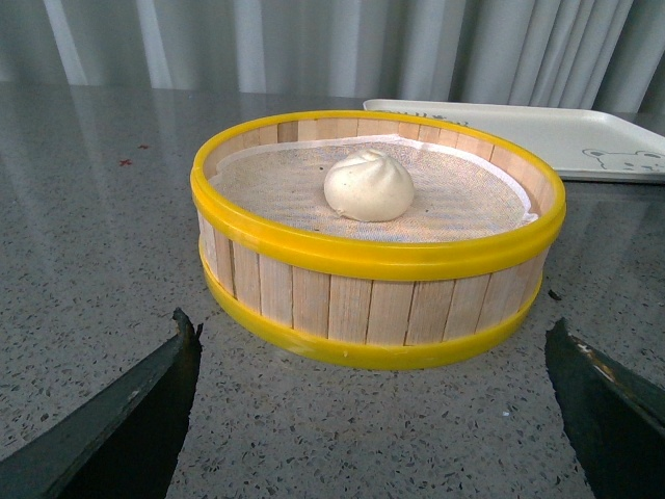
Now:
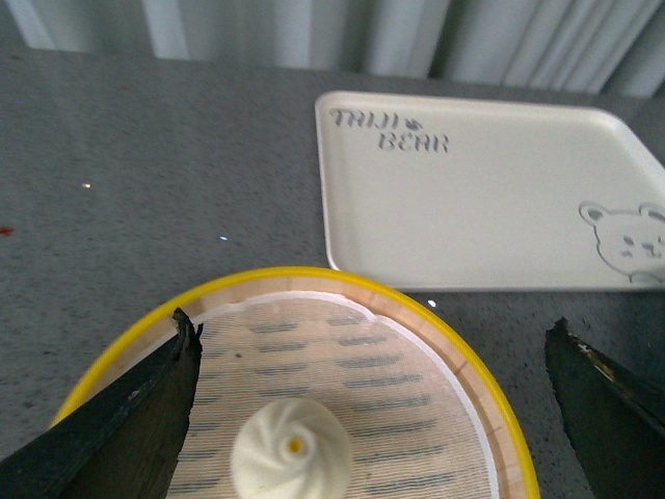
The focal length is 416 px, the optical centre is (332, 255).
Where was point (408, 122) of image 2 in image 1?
[435, 116]
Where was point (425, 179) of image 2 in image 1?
hidden
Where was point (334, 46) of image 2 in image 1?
[373, 78]
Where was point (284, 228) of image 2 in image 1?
hidden
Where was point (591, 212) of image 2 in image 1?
[594, 152]
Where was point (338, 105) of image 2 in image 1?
[380, 108]
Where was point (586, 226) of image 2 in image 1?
[590, 157]
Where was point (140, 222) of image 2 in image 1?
hidden
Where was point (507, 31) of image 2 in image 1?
[505, 57]
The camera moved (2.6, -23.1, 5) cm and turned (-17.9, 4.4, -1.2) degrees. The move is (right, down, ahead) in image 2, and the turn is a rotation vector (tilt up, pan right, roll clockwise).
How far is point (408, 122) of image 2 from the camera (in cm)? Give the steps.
Match in image 1: (435, 116)
Lens distortion: small
With the camera's turn undone = (435, 116) rotated by (17.9, -4.4, 1.2) degrees = (421, -45)
Shift in y = -45 - 122 = -167 px
Pixels from centre = -45 - 255 = -300 px
Depth = (focal length × move down - pixels from centre × move ahead) / shift = (416 × (-23.1) - (-300) × 5) / (-167) = (-9609.6 - (-1500)) / (-167) = -8109.6 / (-167) = 48.6 cm
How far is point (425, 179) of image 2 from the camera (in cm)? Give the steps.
Match in image 1: hidden, so can't triangulate
Depth by eye ≈ 42.1 cm
